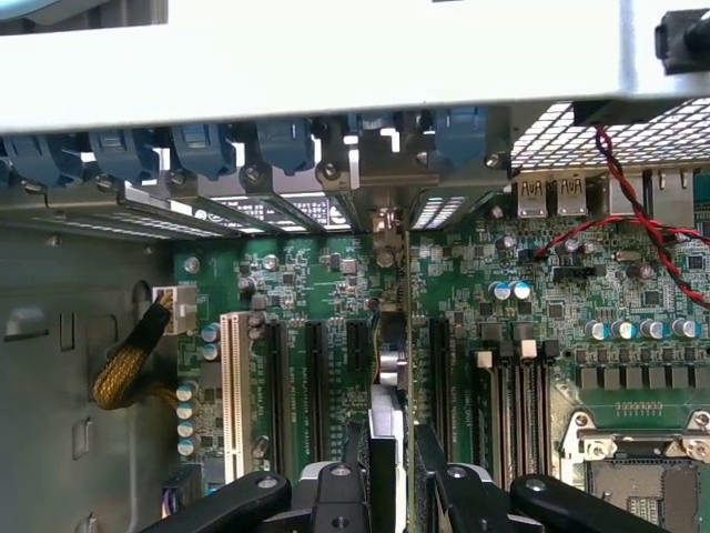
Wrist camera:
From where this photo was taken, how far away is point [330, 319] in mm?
222 mm
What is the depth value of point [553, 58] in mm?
68 mm
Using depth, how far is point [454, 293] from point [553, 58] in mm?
158 mm
